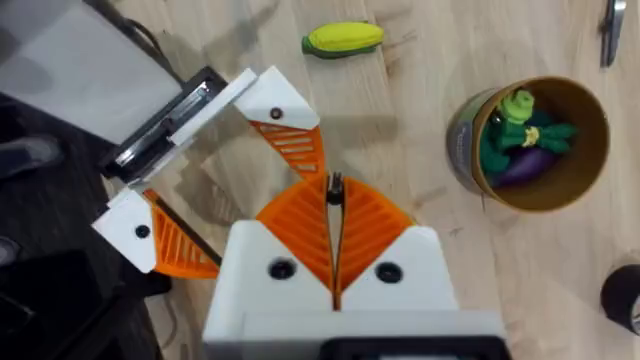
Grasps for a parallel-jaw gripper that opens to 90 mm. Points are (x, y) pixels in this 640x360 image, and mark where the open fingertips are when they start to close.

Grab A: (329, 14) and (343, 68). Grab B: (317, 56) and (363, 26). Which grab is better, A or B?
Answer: A

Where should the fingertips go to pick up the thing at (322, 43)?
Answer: [[339, 15], [342, 66]]

